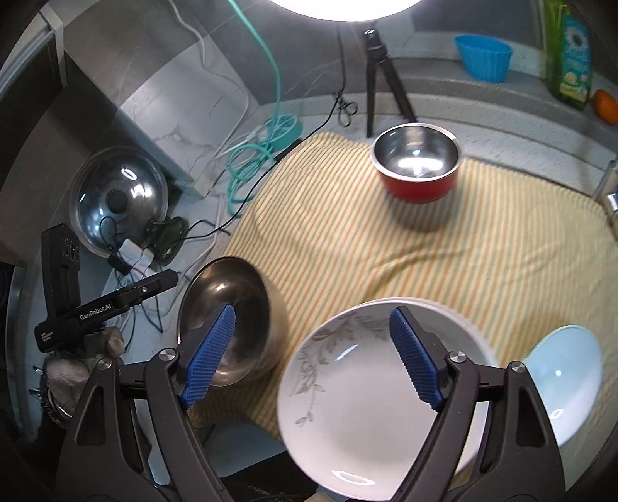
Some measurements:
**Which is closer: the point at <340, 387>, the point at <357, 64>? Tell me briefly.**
Looks like the point at <340, 387>.

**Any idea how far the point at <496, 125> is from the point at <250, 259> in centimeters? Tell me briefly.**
About 48.0 cm, straight-line.

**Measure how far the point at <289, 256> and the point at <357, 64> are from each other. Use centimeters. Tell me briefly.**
Straight line: 37.9 cm.

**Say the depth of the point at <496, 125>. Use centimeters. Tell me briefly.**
It's about 28.7 cm away.

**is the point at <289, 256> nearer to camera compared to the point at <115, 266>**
Yep

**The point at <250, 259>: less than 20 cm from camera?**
Nope

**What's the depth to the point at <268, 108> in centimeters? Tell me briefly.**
Somewhere near 57.8 cm.

